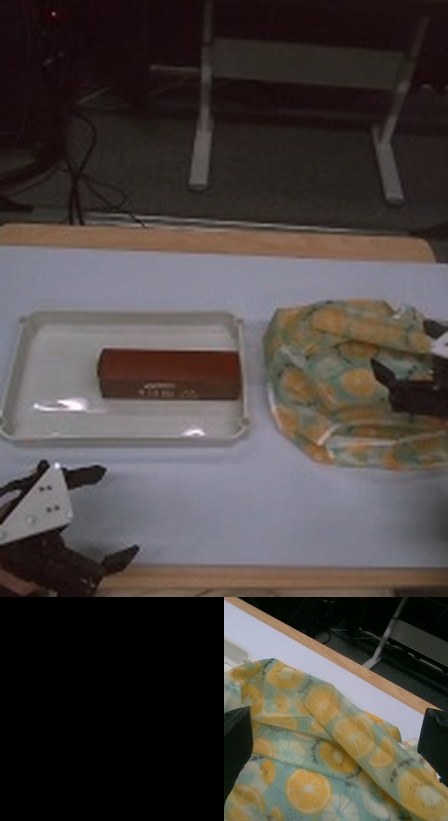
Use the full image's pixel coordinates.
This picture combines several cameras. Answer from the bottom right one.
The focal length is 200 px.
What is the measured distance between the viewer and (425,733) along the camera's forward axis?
9.2cm

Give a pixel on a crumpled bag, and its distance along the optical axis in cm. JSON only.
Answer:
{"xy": [313, 751], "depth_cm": 25.2}

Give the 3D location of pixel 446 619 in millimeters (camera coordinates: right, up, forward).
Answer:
(737, 605, 1435)

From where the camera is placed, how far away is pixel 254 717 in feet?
0.766

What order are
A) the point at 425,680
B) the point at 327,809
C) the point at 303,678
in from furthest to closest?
the point at 425,680 > the point at 303,678 > the point at 327,809

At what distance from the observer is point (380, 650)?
1.628 metres

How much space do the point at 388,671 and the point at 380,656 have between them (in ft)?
0.489

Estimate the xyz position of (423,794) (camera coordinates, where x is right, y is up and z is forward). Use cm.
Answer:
(7.7, -7.6, 18.8)

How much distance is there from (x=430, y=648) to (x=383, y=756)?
5.057ft

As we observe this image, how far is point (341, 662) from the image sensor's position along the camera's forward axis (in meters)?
0.467

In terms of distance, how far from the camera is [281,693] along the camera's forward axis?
0.260 metres

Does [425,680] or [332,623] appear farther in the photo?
[332,623]

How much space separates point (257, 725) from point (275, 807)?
0.322 ft

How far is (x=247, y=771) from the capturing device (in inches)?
8.33

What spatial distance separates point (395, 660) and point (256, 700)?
175.6 centimetres

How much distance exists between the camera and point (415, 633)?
4.956 feet

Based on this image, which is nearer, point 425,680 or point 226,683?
point 226,683

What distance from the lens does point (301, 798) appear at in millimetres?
214
